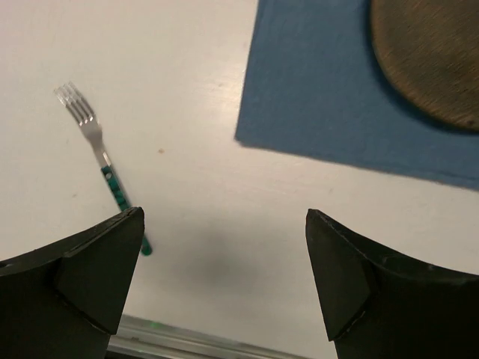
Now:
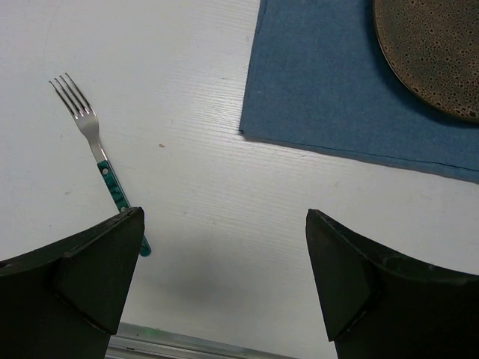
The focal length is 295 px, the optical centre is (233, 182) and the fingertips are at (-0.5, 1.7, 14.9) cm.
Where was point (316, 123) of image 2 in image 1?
[311, 130]
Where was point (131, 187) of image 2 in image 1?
[133, 190]
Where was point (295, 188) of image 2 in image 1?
[290, 193]
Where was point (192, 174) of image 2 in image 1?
[191, 179]
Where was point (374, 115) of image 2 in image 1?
[371, 122]
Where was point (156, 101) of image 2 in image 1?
[156, 108]
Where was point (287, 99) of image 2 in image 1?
[282, 105]
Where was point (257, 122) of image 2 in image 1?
[252, 129]
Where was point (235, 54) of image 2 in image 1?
[232, 61]
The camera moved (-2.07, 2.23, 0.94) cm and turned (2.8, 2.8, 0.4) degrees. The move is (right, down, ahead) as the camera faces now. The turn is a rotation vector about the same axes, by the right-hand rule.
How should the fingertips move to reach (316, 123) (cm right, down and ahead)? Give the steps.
Same point in image 1: (311, 130)
Lens distortion: small
Corrected for the turn = (311, 130) rotated by (-2.8, -2.8, -0.4) degrees = (295, 145)
Shift in y = 145 − 123 = 22 px
Pixels from centre = 145 − 182 = -37 px
Depth = (focal length × move down − pixels from centre × move ahead) / shift = (295 × 2.23 − (-37) × 0.94) / 22 = (657.85 − (-34.78)) / 22 = 692.63 / 22 = 31.5 cm
Right of the camera = (x − centre x) × depth / focal length = (316 − 233) × 31.5 / 295 = 8.9 cm
Down from the camera = (y − centre y) × depth / focal length = (123 − 182) × 31.5 / 295 = -6.3 cm
Offset = (right, down, depth) − fingertips = (8.9, -6.3, 31.5) − (-0.5, 1.7, 14.9) = (9.4, -8.0, 16.6) cm
Would closing now pinch that exact spot? no
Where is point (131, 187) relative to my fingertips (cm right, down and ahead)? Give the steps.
Same point in image 1: (133, 190)
Lens distortion: small
Corrected for the turn = (133, 190) rotated by (-2.8, -2.8, -0.4) degrees = (116, 206)
Shift in y = 206 − 187 = 19 px
Pixels from centre = 206 − 182 = 24 px
Depth = (focal length × move down − pixels from centre × move ahead) / shift = (295 × 2.23 − 24 × 0.94) / 19 = (657.85 − 22.56) / 19 = 635.29 / 19 = 33.4 cm
Right of the camera ≈ -11.7 cm
Down from the camera ≈ 0.6 cm
Offset = (right, down, depth) − fingertips = (-11.7, 0.6, 33.4) − (-0.5, 1.7, 14.9) = (-11.2, -1.1, 18.5) cm
Would closing now pinch that exact spot? no
